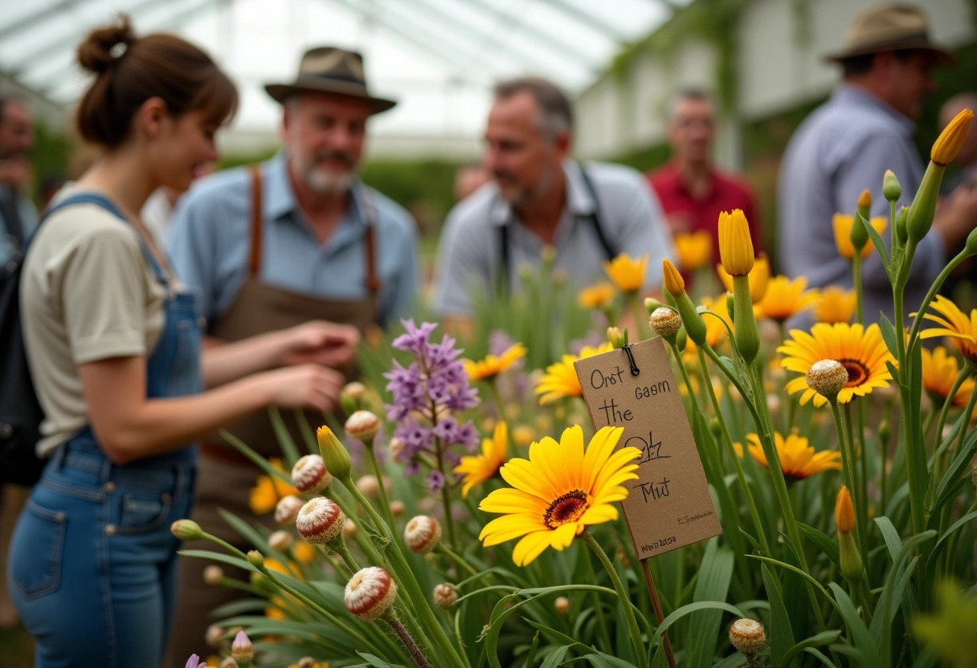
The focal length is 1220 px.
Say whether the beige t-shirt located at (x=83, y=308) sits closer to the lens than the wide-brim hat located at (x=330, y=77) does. yes
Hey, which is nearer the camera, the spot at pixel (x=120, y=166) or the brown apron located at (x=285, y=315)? the spot at pixel (x=120, y=166)
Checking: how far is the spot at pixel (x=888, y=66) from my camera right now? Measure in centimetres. 309.2 cm
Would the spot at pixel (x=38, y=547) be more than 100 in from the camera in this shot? no
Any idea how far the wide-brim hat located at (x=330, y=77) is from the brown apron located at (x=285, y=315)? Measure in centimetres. 58.4 cm
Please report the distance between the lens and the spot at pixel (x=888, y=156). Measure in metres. 2.881 m
